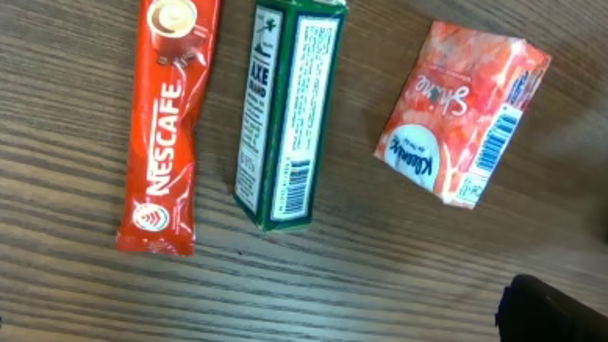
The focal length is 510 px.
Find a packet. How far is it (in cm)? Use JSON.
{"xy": [477, 74], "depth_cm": 21.4}
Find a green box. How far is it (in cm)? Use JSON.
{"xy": [300, 14], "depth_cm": 18.3}
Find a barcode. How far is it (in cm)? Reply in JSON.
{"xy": [497, 136], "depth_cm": 21.3}
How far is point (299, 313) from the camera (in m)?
0.28
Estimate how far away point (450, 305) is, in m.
0.33
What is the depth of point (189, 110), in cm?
20.3
